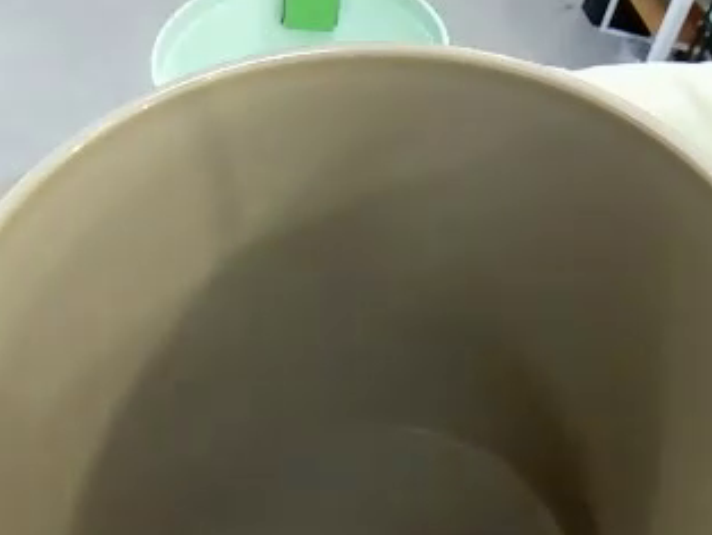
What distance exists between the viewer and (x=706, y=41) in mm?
2410

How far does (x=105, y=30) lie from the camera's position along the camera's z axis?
247.6cm

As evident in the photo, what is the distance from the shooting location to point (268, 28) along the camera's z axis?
0.359 m

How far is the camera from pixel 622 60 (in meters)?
2.970

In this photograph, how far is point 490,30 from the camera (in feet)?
9.555

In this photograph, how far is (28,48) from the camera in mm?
2349

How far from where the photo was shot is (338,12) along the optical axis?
0.351 m

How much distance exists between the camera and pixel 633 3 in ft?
9.423

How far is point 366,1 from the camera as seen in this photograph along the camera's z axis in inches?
13.83
